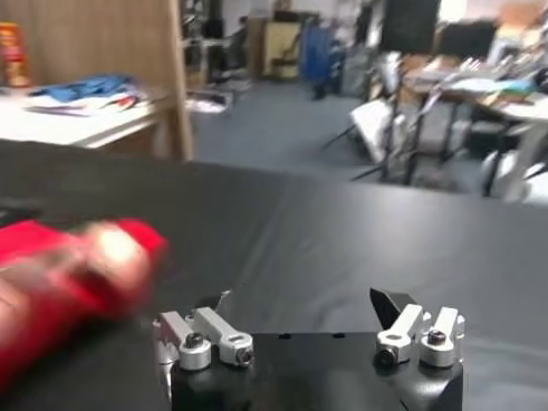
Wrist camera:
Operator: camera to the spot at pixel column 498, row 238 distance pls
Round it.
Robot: 55 cm
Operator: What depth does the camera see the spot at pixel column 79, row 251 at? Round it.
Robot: 28 cm
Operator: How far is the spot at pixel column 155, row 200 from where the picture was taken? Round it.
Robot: 57 cm
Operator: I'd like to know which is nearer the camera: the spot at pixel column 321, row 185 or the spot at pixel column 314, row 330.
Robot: The spot at pixel column 314, row 330
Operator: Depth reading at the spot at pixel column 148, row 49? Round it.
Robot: 145 cm
